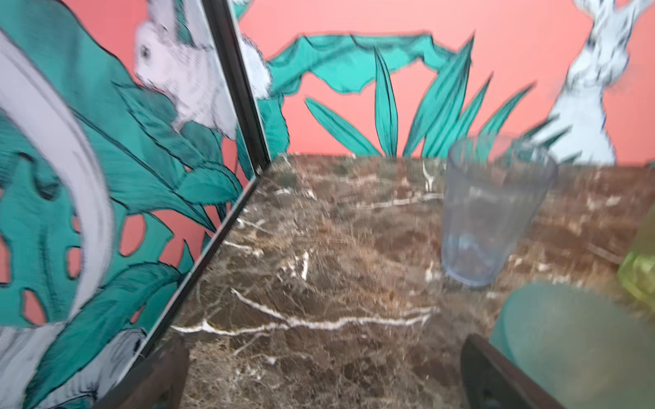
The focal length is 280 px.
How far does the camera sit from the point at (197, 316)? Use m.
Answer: I'd estimate 0.323 m.
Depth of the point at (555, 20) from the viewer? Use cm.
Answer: Maybe 35.9 cm.
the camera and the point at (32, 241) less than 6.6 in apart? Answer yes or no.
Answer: no
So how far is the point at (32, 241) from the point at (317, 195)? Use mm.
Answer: Roughly 327 mm in a straight line.
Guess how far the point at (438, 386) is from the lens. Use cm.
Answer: The camera is 25.2 cm from the point at (438, 386).
